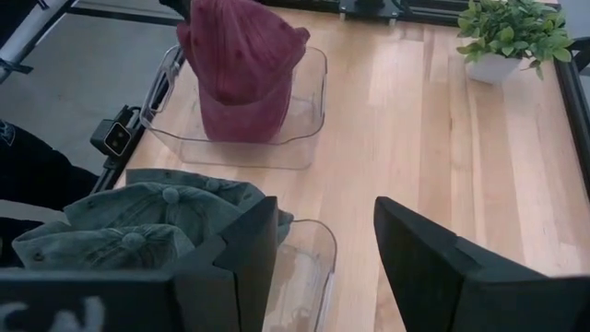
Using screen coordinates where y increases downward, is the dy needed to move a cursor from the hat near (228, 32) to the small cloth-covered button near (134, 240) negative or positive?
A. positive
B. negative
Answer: A.
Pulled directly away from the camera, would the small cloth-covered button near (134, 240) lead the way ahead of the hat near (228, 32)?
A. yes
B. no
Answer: B.
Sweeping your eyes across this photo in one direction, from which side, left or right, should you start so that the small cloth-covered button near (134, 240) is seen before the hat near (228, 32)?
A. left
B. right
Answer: A.
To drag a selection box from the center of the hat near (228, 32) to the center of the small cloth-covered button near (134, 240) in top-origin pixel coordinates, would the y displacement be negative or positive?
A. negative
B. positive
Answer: B.
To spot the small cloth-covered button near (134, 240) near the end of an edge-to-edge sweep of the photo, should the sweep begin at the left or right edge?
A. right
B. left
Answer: A.
